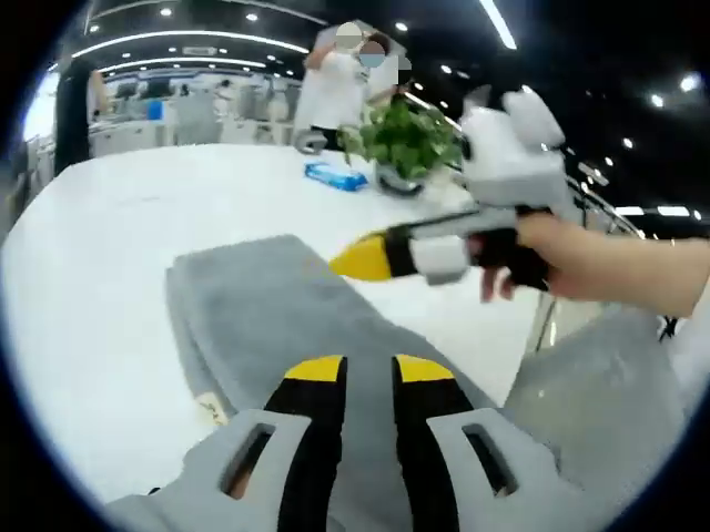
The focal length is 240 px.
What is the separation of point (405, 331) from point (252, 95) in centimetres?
367.0

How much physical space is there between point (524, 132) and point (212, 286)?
0.965ft

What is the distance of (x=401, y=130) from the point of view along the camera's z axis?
2.029 ft

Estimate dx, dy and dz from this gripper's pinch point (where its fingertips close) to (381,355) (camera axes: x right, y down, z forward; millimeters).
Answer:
(19, 40, 80)

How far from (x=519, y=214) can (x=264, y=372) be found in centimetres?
21.2

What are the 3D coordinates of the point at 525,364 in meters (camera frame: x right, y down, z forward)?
(0.221, 0.145, 0.241)

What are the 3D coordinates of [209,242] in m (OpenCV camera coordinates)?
(-0.202, -0.020, 0.259)

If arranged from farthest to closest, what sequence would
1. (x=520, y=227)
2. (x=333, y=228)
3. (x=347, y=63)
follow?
(x=347, y=63) → (x=333, y=228) → (x=520, y=227)

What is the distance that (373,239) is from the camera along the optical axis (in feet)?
0.524

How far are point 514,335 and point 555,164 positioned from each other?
27.5 centimetres

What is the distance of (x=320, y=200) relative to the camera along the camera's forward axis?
0.500m

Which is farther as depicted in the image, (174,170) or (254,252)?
(174,170)

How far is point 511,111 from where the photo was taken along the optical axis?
0.104 m

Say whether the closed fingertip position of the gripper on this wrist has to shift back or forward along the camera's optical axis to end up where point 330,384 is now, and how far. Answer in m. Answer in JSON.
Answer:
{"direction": "back", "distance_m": 0.044}

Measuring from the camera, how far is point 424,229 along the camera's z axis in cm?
14.3

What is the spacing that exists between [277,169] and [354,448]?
2.303ft

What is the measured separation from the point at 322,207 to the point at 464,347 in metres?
0.365

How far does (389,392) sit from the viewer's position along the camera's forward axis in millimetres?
172

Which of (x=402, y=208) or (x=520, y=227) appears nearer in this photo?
(x=520, y=227)

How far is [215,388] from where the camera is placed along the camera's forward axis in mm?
125

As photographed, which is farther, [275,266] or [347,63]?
[347,63]

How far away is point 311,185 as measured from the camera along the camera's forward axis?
57.3 centimetres

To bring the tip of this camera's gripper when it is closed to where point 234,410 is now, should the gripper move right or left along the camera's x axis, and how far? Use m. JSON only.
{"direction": "left", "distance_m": 0.086}

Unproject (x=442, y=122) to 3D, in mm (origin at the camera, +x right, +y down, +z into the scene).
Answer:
(251, -435, 637)

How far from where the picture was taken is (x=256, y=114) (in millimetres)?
2614

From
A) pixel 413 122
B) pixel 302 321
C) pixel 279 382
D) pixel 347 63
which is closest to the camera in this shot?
pixel 279 382

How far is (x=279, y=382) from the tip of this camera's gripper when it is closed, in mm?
80
